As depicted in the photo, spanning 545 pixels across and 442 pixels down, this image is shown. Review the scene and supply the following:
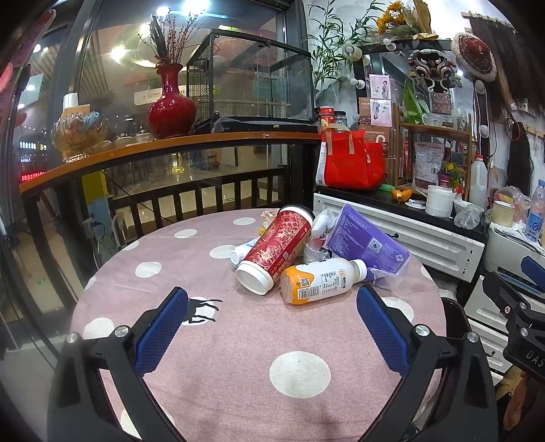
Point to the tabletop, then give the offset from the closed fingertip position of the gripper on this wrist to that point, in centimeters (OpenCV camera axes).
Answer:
(238, 357), offset (-4.2, 12.4, 9.0)

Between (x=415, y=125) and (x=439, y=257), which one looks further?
(x=415, y=125)

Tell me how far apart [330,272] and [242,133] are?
0.581m

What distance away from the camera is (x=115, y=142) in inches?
24.05

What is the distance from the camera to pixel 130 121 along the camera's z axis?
1079mm

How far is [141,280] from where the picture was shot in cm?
36.0

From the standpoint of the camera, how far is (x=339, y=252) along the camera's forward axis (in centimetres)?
38.0

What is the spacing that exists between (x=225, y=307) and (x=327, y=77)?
138.8 cm

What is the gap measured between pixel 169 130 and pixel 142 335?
3.010ft

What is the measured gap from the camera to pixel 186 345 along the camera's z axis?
9.13 inches

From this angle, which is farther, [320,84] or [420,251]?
[320,84]

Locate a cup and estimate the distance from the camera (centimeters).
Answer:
(276, 245), 33.7 centimeters

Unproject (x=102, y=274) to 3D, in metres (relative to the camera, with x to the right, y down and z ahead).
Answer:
(-0.404, 0.109, 0.365)

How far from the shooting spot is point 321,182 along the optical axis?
36.51 inches

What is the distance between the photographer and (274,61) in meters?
0.942

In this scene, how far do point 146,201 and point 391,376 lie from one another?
50.47 inches

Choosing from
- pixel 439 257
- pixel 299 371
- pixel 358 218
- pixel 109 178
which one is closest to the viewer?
pixel 299 371

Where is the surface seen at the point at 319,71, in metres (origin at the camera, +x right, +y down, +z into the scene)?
(0.291, -1.002, 1.034)

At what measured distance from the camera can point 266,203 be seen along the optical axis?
159.0 centimetres
